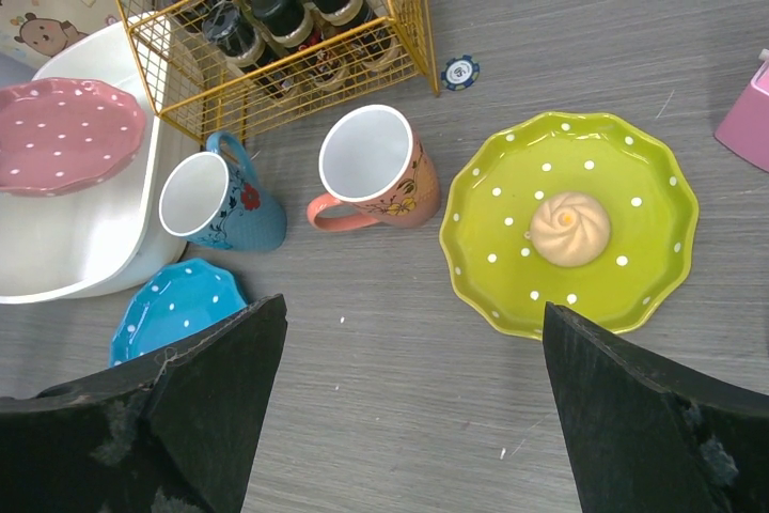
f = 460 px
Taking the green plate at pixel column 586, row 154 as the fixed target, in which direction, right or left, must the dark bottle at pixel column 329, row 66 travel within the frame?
right
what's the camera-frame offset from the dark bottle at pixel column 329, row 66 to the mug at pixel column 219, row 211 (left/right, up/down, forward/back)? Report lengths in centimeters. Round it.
left 9 / down 14 / back 4
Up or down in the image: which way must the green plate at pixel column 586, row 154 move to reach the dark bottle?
up
